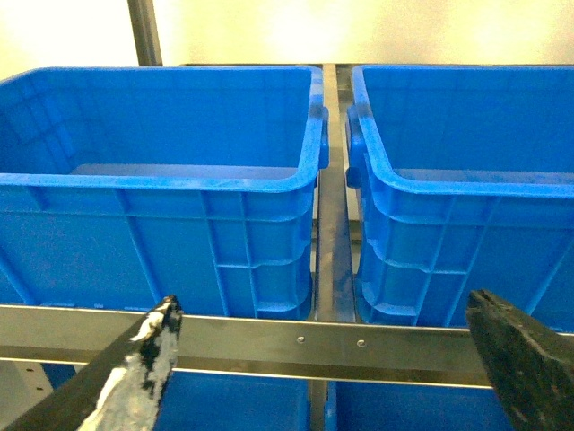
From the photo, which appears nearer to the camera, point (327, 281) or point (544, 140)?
point (327, 281)

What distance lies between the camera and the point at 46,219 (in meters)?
0.283

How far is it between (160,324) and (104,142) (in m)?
0.590

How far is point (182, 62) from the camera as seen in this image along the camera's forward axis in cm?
107.2

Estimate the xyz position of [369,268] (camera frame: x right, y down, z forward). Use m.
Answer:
(0.069, 0.041, 0.325)

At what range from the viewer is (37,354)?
398mm

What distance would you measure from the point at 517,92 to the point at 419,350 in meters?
0.384

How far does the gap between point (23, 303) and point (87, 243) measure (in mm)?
129

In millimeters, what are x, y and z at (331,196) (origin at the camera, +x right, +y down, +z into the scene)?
(51, -37, 489)

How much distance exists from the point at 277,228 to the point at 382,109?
32.5 centimetres

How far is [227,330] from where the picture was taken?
34.2 cm

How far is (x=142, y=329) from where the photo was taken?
0.264 ft

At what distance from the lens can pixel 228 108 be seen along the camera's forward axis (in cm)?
52.9

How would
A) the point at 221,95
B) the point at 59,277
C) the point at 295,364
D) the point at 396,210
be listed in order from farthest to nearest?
1. the point at 221,95
2. the point at 295,364
3. the point at 59,277
4. the point at 396,210

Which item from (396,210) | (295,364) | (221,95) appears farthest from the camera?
(221,95)

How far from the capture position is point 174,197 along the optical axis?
0.849 feet

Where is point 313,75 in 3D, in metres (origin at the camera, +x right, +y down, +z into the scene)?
(0.025, -0.187, 0.457)

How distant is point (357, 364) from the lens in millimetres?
363

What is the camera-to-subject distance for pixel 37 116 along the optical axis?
0.519 meters

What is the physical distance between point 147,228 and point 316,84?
0.868 feet

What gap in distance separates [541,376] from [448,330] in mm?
268

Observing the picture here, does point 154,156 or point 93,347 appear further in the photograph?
point 154,156

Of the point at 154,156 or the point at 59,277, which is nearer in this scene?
the point at 59,277
